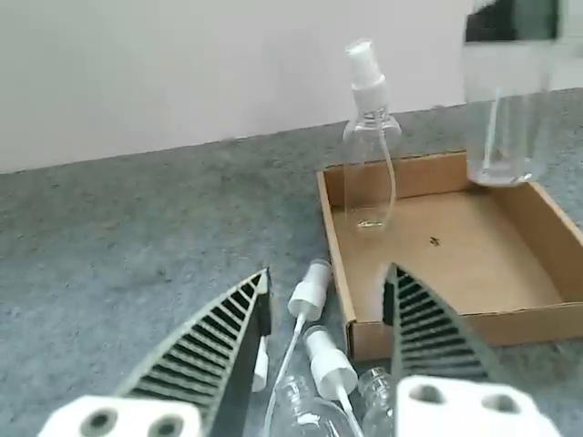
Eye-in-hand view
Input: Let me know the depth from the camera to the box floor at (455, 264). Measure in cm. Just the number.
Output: 29.7
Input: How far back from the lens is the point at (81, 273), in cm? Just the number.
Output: 33.3
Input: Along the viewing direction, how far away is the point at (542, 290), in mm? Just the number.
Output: 272
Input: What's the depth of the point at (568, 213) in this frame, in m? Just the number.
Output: 0.329
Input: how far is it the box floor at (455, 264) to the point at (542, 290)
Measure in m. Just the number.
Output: 0.055
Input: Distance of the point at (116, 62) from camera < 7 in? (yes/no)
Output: no
